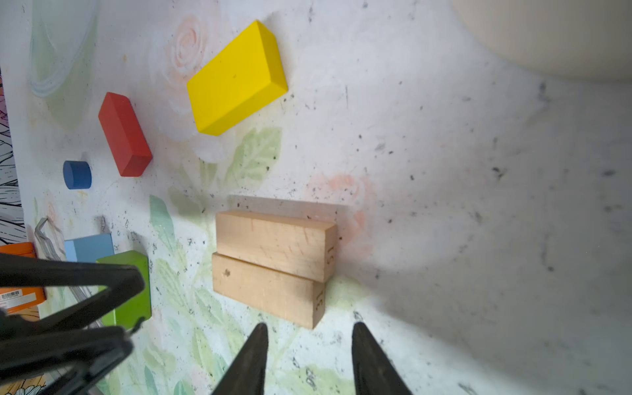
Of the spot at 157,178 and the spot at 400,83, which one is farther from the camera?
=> The spot at 157,178, it's more distant.
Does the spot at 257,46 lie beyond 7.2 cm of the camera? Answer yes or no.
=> yes
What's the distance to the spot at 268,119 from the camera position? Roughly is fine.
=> The spot at 268,119 sits about 13 cm away.
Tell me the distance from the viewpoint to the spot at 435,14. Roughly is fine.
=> The depth is 8 cm.
